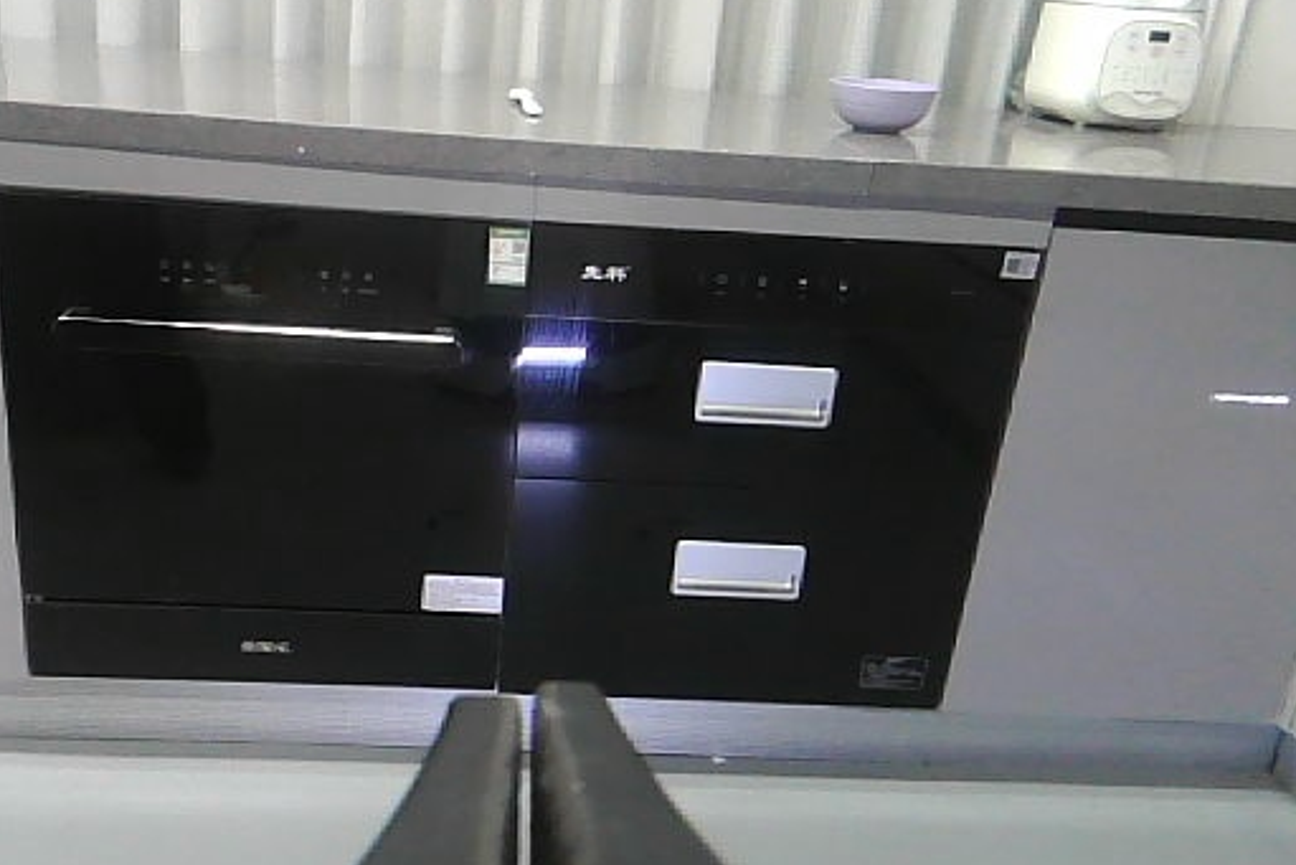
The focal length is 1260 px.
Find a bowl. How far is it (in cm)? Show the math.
Pixel: (881, 105)
Edges: (831, 103), (930, 108)
Span in pixels = √((930 − 831)² + (108 − 103)²) = 99 px
Physical span ≈ 11.8 cm
Depth = focal length × physical span / span in pixels = 1260 × 11.8 / 99 = 150.2 cm
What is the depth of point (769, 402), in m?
1.485
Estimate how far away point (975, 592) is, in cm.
159.9
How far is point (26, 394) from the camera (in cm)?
142.0
